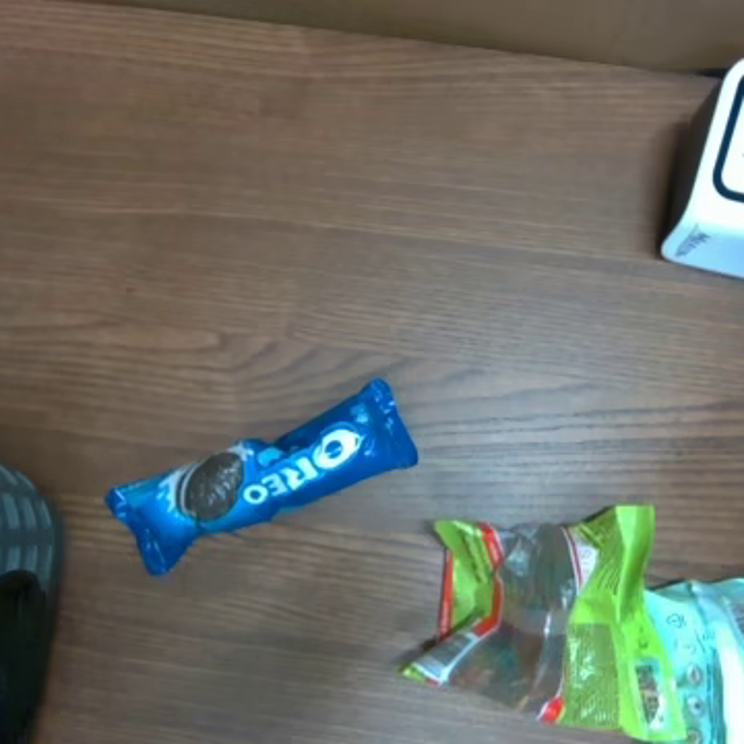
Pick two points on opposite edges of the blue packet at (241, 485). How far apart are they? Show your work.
Actual span ≈ 18.1 cm
Edge pixels: (133, 532), (399, 418)
Span in pixels = √((399 − 133)² + (532 − 418)²) = 289 px
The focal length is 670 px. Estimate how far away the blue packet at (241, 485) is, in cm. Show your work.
Distance = focal length × actual span / span in pixels = 670 × 18.1 / 289 = 42.0 cm
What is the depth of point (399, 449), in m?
0.438
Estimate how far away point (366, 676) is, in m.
0.431
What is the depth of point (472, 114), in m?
0.511
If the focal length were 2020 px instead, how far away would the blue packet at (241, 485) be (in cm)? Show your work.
Distance = focal length × actual span / span in pixels = 2020 × 18.1 / 289 = 126.5 cm
